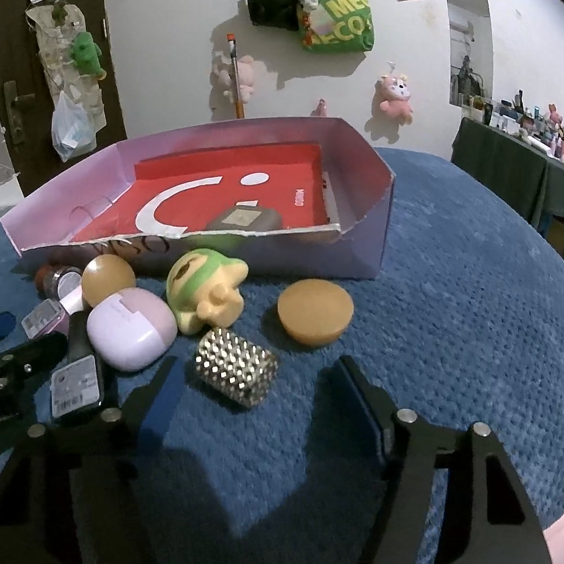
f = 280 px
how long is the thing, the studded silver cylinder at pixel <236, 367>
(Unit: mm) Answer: 35mm
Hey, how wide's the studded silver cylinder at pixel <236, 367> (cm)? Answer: 2.4cm
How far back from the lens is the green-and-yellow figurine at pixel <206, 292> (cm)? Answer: 13.2cm
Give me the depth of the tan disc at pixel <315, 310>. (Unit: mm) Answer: 132mm
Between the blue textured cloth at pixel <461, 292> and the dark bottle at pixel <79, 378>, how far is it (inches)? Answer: 8.9in
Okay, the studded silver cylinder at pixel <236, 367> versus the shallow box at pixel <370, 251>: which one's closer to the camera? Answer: the studded silver cylinder
